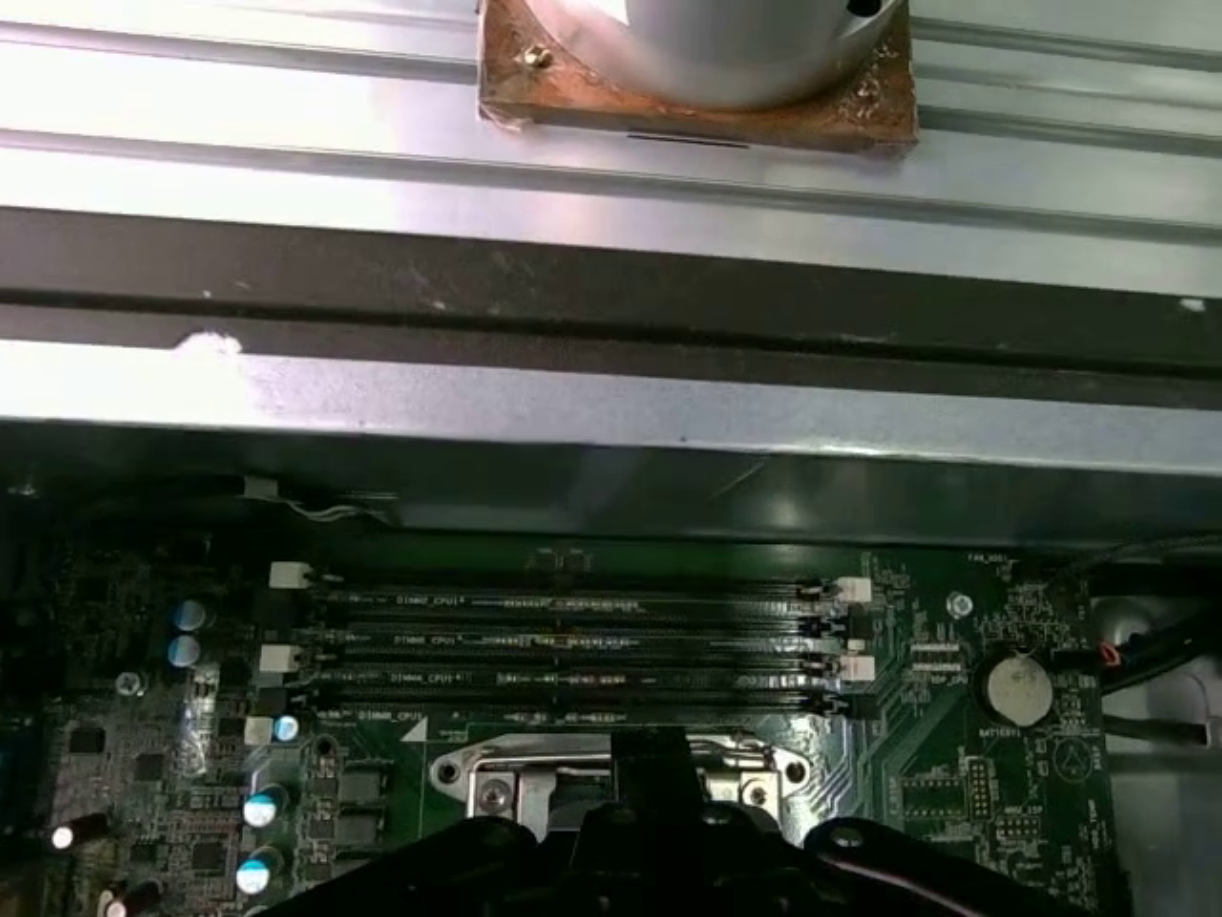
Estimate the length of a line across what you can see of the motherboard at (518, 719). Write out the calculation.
Real size ≈ 29.0 cm
Opposite edges: (44, 722), (1099, 717)
Apparent size = √((1099 − 44)² + (722 − 717)²) = 1055 px
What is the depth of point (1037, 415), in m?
0.072
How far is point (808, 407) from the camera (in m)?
0.070
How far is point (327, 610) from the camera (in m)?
0.198
